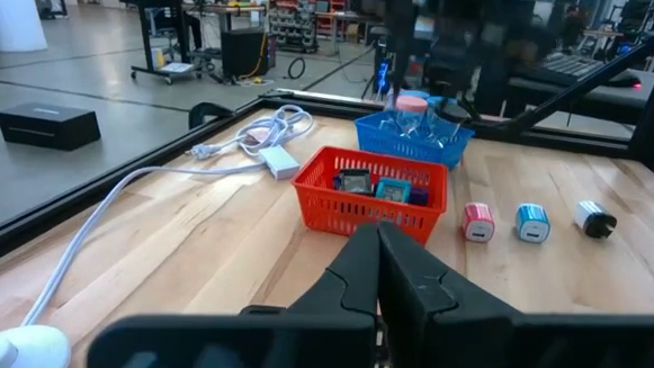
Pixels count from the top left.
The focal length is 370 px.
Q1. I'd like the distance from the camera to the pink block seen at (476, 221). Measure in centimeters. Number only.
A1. 38.0

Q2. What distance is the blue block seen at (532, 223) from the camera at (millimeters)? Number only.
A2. 388

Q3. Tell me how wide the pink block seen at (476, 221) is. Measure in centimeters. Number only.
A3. 3.0

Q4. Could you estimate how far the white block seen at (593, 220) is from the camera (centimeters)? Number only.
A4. 40.7

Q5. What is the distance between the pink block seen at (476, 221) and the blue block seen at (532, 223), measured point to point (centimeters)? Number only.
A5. 6.4

